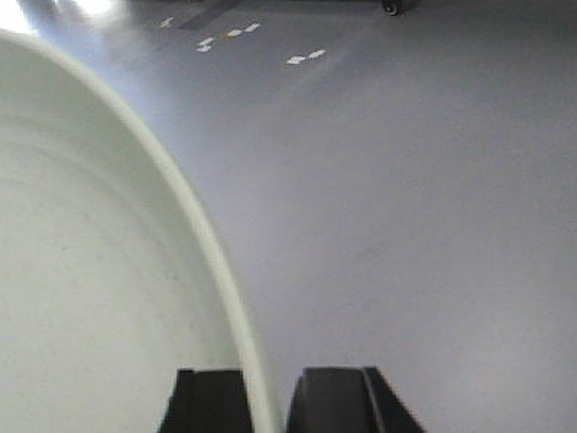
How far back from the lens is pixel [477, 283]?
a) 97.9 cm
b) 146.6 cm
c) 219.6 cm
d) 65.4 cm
b
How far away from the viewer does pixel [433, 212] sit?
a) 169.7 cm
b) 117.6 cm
a
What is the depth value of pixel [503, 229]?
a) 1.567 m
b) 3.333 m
a
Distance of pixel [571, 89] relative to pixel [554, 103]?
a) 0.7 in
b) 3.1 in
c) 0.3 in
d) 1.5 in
b
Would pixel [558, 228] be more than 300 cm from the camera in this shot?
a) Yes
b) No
b
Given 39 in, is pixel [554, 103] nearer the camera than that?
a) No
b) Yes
a
